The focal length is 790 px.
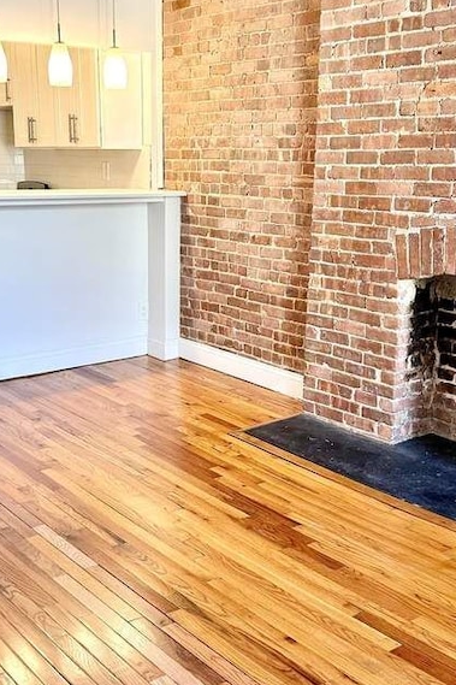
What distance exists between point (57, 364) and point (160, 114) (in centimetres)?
174

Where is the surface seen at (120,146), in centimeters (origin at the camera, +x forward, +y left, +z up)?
(512, 68, 125)

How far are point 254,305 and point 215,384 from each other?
516 millimetres

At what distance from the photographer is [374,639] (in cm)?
220

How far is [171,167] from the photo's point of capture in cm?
516

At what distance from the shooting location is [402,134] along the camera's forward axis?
3449mm

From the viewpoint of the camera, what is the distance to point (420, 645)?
2.17 metres

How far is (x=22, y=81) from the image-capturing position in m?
4.68

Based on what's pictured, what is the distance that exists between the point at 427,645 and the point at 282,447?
1.55 meters

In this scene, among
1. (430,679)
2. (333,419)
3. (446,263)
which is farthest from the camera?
(333,419)

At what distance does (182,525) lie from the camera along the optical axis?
112 inches

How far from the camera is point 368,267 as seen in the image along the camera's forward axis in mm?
3690

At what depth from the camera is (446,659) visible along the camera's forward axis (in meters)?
2.12

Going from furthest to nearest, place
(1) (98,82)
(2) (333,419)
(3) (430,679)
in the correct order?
1. (1) (98,82)
2. (2) (333,419)
3. (3) (430,679)

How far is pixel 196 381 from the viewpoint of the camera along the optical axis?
471 centimetres

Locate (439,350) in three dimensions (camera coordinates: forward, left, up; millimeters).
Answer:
(3750, -999, -42)

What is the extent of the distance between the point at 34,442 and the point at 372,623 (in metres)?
1.91

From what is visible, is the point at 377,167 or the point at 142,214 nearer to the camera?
the point at 377,167

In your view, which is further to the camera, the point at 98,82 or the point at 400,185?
the point at 98,82

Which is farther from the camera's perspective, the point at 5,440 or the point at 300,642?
the point at 5,440

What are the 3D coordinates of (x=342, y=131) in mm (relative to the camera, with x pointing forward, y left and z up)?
(3730, -530, 973)

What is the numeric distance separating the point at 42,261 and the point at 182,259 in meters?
0.94

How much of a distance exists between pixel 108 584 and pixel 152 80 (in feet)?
11.9
